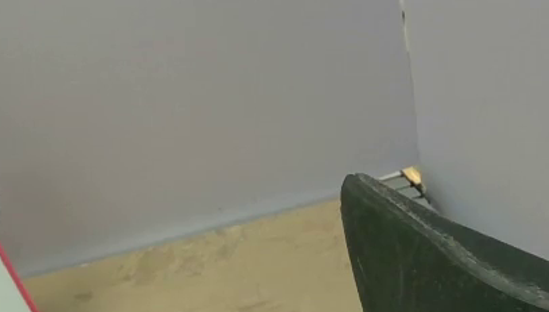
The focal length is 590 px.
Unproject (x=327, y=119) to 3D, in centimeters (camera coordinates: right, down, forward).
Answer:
(6.4, -4.8, 77.7)

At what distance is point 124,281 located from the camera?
695mm

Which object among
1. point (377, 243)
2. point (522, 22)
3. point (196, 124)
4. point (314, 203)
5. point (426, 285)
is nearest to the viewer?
point (426, 285)

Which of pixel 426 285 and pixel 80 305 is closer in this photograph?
pixel 426 285

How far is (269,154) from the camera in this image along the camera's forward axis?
30.72 inches

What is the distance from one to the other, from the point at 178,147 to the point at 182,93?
0.241 feet

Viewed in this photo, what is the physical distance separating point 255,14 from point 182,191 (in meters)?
0.25

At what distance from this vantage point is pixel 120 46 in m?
0.68

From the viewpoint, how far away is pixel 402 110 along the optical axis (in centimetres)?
79.6

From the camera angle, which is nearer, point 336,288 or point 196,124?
point 336,288

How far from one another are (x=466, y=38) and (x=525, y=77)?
0.10 m

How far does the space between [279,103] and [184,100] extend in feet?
0.40

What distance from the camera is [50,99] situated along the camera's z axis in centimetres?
68.4

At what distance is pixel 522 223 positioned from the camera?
59.5cm

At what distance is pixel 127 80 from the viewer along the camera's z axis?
2.285ft

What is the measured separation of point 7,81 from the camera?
2.174ft

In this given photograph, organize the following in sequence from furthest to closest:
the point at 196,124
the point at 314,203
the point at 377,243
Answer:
the point at 314,203 → the point at 196,124 → the point at 377,243

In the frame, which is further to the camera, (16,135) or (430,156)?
(430,156)

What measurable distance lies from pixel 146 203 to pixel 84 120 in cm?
14.1

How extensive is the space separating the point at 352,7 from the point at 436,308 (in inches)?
25.72

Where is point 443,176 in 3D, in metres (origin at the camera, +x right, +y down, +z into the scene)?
(0.199, 0.023, 0.754)

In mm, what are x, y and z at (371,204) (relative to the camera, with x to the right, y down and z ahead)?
(21, 11, 137)

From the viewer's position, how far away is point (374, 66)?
0.76 m
